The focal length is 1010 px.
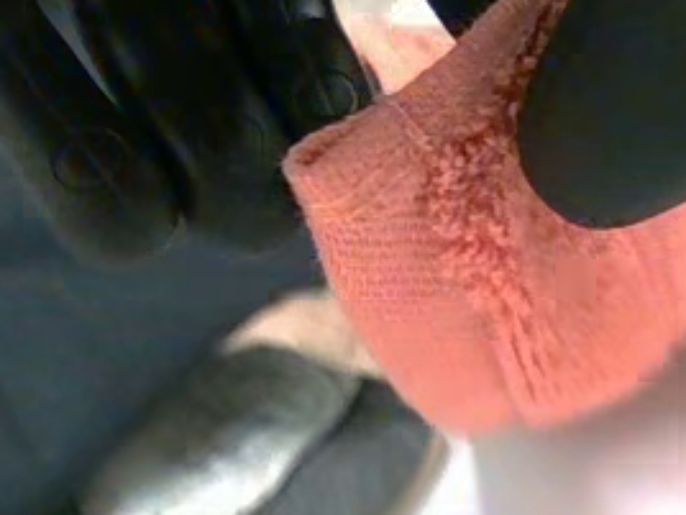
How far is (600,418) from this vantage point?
24.8cm

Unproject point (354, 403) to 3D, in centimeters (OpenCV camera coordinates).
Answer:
(0.3, 4.4, 30.0)

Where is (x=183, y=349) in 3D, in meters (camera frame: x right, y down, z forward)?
(-0.041, 0.024, 0.260)

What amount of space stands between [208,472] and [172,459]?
0.037 feet

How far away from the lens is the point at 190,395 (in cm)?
31.2

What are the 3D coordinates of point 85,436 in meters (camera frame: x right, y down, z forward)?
(-0.063, 0.044, 0.245)

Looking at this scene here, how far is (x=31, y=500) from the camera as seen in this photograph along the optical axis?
23.9 centimetres

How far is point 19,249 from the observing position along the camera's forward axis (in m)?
0.273

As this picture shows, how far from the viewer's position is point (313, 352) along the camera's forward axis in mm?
267

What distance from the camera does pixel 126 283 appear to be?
0.878ft

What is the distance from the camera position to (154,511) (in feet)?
0.898

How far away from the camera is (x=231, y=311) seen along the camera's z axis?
27.2cm

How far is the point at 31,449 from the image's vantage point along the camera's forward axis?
23.9cm

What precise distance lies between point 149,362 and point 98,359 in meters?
0.013

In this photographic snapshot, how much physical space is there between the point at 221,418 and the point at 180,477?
26mm
